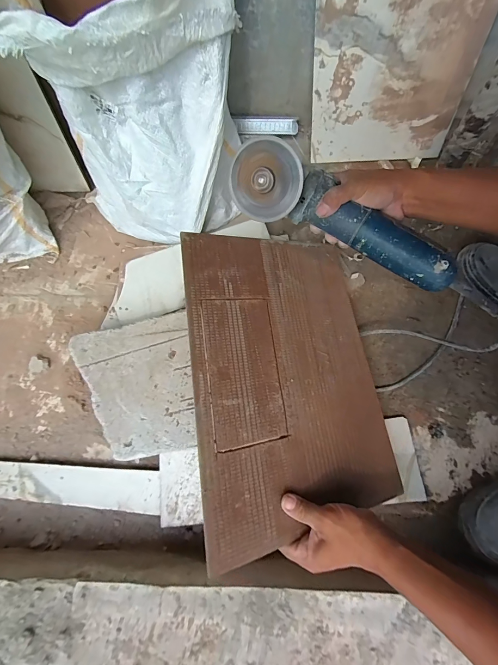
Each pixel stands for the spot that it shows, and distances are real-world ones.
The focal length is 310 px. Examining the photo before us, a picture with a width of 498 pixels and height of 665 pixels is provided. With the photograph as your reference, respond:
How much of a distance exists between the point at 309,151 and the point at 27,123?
555 millimetres

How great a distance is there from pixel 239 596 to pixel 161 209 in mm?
565

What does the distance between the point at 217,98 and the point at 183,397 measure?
440 millimetres

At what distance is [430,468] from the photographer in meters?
0.53

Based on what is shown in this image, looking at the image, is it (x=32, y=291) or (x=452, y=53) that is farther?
(x=32, y=291)

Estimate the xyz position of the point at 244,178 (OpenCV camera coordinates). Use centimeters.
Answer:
(-0.5, -19.4, 36.0)

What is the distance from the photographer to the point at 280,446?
1.401ft

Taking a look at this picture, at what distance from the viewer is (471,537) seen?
0.47 meters

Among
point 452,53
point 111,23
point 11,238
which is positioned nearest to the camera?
point 111,23

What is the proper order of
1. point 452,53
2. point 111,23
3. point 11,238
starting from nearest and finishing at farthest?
point 111,23
point 452,53
point 11,238

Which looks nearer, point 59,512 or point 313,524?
point 313,524

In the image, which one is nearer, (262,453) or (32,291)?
(262,453)

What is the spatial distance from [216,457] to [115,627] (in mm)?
241

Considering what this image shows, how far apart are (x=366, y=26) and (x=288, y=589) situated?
78.5 cm

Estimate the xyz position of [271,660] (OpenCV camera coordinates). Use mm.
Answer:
(29, 361, 420)

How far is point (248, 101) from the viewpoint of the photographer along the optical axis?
58.9 centimetres

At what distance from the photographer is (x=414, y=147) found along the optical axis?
0.57 metres

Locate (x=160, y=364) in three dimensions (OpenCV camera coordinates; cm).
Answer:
(-13.3, 3.9, 50.3)

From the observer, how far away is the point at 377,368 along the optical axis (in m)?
0.55

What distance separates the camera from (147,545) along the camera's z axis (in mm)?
546

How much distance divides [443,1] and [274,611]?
2.753ft

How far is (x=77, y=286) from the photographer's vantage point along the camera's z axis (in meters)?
0.63

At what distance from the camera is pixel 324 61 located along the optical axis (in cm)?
45.1
